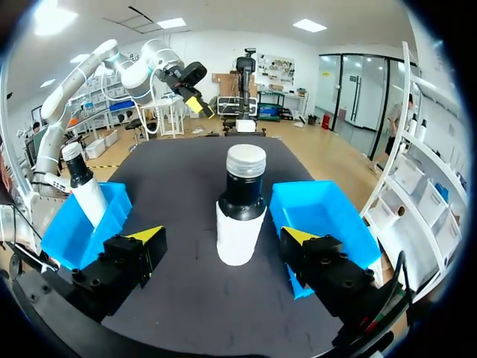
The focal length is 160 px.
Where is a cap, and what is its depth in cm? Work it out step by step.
Location: (246, 158)
Opposite edges: (226, 161), (265, 161)
Apparent span = 265 - 226 = 39 px
Physical span ≈ 3.8 cm
Distance = focal length × physical span / apparent span = 160 × 3.8 / 39 = 15.6 cm
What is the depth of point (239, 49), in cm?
327.9
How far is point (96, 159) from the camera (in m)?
2.05
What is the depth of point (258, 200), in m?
0.18
